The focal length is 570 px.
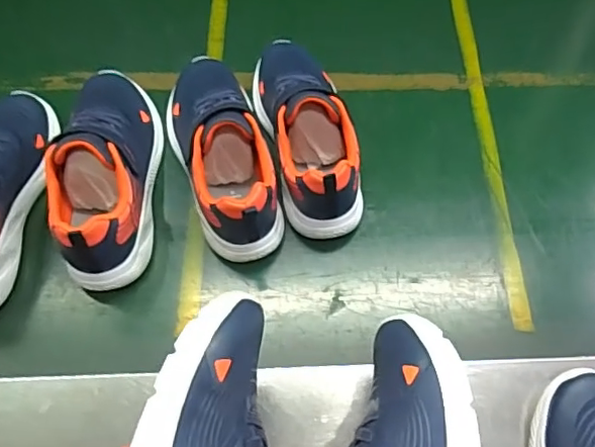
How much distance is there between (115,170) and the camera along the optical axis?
0.569 m

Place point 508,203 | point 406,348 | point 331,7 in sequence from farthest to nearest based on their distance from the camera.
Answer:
point 331,7
point 508,203
point 406,348

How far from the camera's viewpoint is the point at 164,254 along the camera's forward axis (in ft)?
2.069

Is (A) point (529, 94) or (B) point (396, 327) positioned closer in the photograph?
(B) point (396, 327)

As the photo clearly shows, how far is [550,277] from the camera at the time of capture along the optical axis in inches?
23.62

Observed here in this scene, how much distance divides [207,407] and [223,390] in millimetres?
17

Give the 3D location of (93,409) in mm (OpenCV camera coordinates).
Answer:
(-186, 169, 531)

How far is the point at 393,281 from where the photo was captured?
1.992 feet

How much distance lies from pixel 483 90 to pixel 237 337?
0.482 meters

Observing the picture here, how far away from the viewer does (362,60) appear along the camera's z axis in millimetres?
768

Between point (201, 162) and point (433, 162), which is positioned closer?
point (201, 162)

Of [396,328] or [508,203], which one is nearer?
[396,328]

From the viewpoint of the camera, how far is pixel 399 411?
0.402 meters

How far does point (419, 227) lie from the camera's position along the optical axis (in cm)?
63.7

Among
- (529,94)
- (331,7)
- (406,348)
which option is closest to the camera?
(406,348)

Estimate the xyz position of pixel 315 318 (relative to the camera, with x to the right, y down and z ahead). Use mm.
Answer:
(19, 98, 590)

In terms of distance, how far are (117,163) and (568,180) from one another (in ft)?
1.668

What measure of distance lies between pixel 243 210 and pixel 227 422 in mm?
219

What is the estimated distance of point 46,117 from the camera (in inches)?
26.41

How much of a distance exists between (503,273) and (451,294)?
0.064 meters

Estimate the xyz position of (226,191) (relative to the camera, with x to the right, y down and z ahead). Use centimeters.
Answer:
(-7.8, -3.5, 63.4)

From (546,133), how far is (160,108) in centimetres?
47.3

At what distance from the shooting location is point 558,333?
22.49 inches
